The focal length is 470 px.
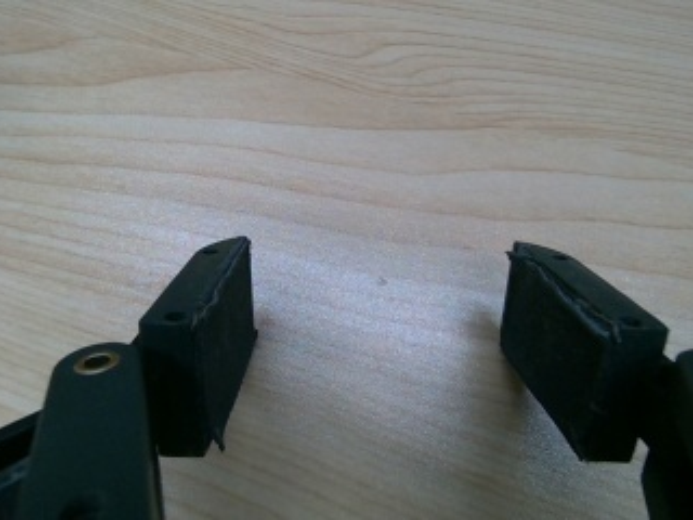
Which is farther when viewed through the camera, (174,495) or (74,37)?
(74,37)

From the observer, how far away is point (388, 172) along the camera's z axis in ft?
0.427

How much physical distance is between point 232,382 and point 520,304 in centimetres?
5.3

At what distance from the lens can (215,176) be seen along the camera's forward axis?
0.422 ft

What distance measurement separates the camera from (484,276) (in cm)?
11.5

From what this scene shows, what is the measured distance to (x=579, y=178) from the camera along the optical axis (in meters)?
0.131

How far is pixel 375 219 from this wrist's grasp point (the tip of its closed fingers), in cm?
2.0

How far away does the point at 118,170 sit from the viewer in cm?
12.9

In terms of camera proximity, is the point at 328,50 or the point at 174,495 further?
the point at 328,50

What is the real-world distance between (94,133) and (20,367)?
0.069 m

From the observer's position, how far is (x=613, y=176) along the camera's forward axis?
13.1 cm

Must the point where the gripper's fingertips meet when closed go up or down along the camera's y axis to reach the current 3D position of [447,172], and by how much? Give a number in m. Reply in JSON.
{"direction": "up", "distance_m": 0.031}

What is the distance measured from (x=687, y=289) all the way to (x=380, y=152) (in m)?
0.085

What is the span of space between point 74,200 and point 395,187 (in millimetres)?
86

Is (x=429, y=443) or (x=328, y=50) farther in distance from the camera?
(x=328, y=50)

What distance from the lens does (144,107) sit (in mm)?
141

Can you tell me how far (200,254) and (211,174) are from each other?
46 millimetres

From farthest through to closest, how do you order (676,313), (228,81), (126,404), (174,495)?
(228,81) → (676,313) → (174,495) → (126,404)

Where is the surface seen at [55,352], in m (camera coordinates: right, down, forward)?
(-0.065, 0.021, 0.104)

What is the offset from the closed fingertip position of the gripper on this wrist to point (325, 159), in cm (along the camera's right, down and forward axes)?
(-1.3, -3.5, 2.0)

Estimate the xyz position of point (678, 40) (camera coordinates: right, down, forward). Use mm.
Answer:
(114, -75, 161)

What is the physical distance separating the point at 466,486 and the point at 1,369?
4.01 inches

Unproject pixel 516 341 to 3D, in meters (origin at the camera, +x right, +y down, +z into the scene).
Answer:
(0.032, 0.015, 0.088)

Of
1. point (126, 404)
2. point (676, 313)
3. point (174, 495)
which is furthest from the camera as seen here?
point (676, 313)

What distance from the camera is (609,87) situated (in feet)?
0.488

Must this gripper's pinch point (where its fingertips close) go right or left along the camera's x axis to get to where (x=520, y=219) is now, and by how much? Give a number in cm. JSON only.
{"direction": "right", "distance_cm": 3.8}

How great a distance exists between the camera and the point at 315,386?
101 mm
